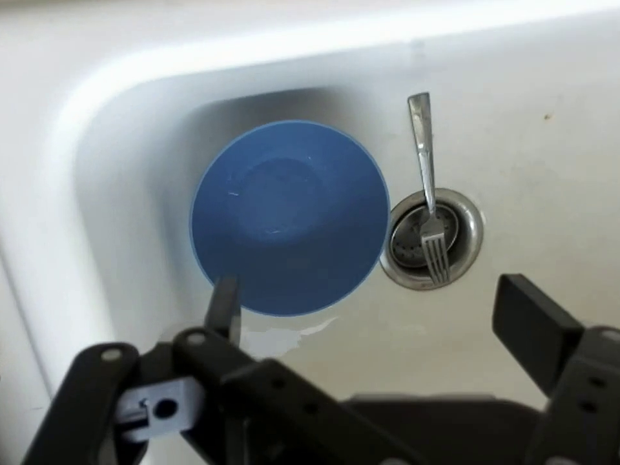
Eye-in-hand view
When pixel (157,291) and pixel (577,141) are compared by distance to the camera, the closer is pixel (157,291).
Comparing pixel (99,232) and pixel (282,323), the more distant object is pixel (282,323).
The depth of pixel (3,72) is 21.8 cm.
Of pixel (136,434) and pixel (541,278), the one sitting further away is pixel (541,278).
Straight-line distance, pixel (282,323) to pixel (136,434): 40.5 cm.
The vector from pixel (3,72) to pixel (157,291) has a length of 21.0 cm.
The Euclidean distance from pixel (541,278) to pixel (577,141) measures 15.0 cm.
